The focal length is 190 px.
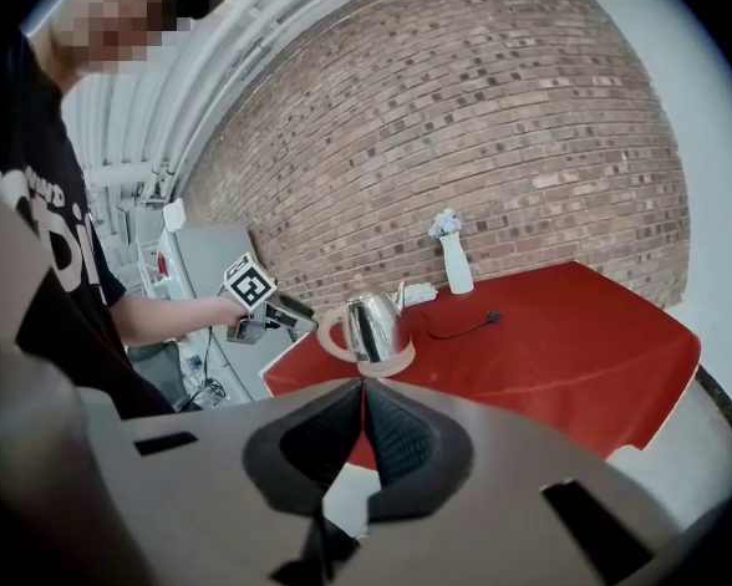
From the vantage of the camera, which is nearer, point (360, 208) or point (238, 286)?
point (238, 286)

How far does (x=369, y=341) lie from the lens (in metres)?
0.429

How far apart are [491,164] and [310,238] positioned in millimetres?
976

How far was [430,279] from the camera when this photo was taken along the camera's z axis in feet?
2.842

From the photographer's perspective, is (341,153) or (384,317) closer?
(384,317)

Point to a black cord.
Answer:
(493, 316)

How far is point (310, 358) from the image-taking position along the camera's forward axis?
61.9 centimetres

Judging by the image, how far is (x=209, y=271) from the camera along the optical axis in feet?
3.003

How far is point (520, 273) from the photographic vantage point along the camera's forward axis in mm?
670

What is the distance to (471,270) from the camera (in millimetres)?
773

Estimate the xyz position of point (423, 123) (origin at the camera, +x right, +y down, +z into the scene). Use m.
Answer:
(0.252, -0.717, 0.615)

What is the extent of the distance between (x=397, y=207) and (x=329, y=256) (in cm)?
47.1

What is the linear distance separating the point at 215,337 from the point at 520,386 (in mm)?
1290

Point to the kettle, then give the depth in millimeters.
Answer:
[375, 325], 426 millimeters

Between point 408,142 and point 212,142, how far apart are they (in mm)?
1838

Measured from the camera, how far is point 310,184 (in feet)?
3.053

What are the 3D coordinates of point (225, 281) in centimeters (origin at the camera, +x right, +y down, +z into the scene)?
(-23.1, -1.7, 26.7)

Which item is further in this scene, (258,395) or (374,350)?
(258,395)

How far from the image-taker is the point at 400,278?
3.032 ft
